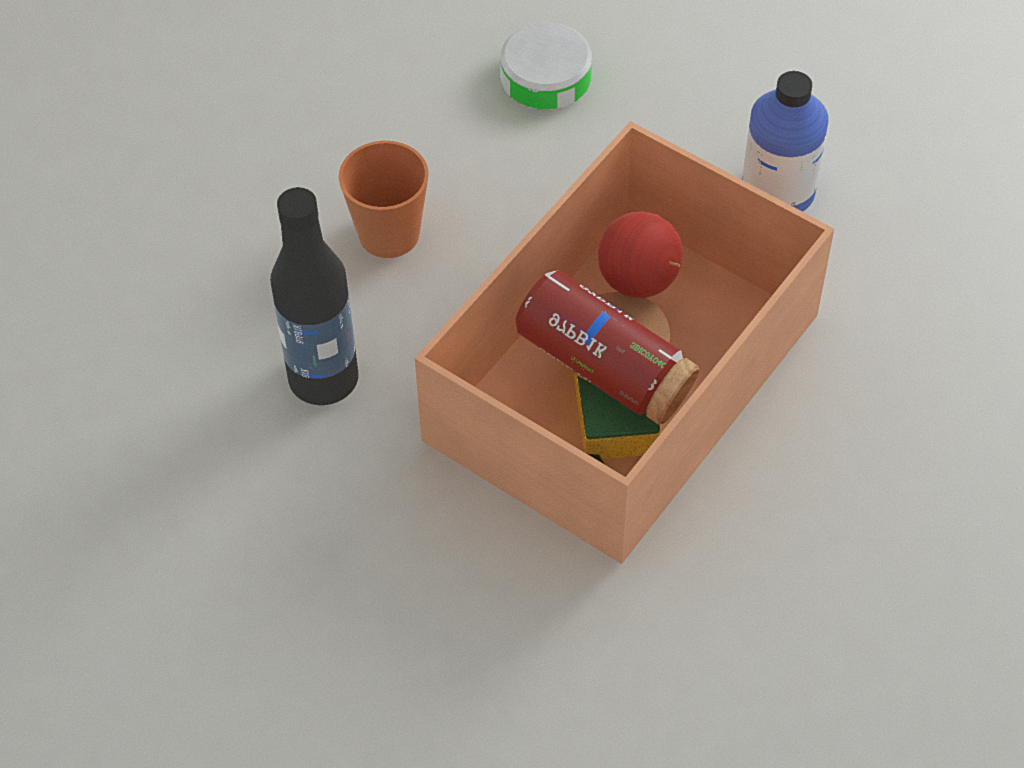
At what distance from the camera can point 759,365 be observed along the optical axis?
1660 millimetres

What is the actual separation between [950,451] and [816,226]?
216mm

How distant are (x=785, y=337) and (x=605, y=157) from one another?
0.212m

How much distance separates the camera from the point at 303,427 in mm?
1683

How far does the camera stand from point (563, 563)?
160.8 cm

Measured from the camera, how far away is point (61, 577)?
160.5 centimetres

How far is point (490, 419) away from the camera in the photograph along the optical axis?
61.79 inches

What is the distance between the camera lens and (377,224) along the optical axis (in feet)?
5.677

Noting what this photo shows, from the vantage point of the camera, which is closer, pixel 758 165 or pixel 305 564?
pixel 305 564

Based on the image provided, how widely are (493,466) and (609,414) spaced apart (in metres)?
0.103

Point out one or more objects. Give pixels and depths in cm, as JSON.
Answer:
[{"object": "can", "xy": [546, 66], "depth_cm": 186.0}]

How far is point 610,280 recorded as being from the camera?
5.463 feet

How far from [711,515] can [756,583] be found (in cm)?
7.0

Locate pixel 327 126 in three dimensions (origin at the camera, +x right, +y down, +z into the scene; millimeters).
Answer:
(-170, -238, 1868)

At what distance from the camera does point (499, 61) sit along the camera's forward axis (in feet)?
6.272

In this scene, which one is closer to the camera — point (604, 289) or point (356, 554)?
point (356, 554)

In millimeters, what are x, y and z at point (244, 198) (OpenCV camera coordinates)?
(-241, -167, 1821)

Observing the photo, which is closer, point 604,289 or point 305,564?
point 305,564
